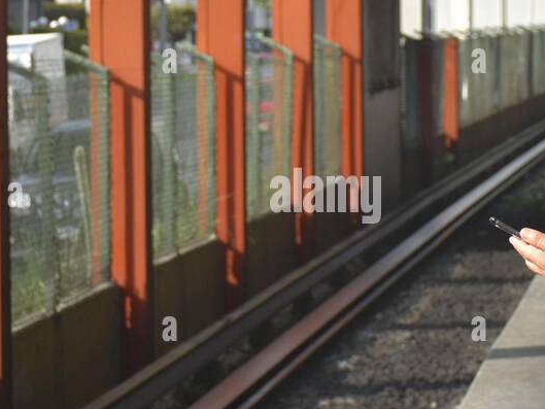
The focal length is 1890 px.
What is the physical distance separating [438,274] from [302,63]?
241cm

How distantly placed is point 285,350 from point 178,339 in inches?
30.3

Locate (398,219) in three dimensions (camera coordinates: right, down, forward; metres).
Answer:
(1.43, 0.18, 21.41)

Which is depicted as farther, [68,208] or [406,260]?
[406,260]

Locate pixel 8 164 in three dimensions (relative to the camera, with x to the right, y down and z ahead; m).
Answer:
(-1.29, -0.20, 9.29)

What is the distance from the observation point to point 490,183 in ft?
86.4

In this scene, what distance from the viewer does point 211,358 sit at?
1268cm

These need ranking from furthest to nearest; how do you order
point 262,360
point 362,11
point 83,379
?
1. point 362,11
2. point 262,360
3. point 83,379

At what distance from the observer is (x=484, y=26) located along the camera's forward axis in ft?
123

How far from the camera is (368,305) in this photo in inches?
615

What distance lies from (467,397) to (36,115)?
9.52ft

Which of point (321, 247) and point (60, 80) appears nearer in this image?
point (60, 80)

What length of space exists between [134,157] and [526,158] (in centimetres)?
1921

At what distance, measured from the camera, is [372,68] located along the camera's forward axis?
22.1 m

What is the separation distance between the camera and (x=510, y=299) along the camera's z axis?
646 inches

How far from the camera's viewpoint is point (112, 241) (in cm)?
1181

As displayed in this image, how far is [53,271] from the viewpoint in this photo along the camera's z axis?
10.7 m

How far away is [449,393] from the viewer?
12.1 metres

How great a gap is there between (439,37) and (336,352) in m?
15.1

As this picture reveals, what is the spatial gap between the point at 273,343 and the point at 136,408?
3035 mm

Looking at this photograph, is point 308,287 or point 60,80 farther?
point 308,287

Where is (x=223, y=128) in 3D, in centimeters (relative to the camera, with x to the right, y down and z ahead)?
(-39, -60, 1500)

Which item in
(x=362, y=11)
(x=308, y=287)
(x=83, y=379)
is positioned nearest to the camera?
(x=83, y=379)
